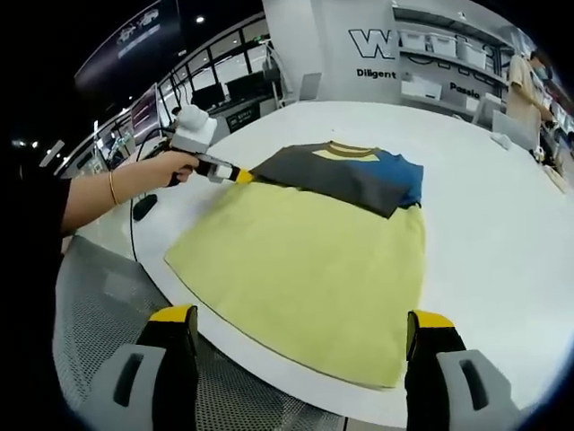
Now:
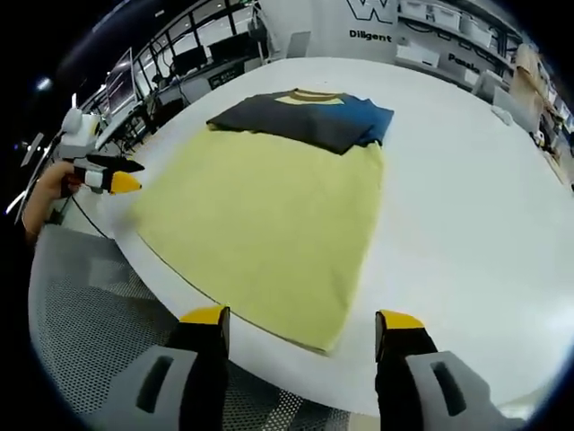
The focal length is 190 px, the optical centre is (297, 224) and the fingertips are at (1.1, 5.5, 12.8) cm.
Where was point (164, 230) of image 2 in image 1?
[206, 275]
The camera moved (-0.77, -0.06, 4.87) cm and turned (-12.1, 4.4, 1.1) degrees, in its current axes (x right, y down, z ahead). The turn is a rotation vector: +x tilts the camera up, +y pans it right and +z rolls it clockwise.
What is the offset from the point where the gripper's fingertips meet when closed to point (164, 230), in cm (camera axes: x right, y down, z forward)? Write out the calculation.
Match in image 1: (206, 275)
Lens distortion: too large to triangulate
Estimated depth ≈ 20.1 cm
Right of the camera ≈ -17.1 cm
Down from the camera ≈ 0.7 cm
From the fingertips = (right, down, depth) - fingertips = (-17.1, 0.7, 20.1) - (1.1, 5.5, 12.8) = (-18.2, -4.8, 7.3) cm
Between the fingers? no
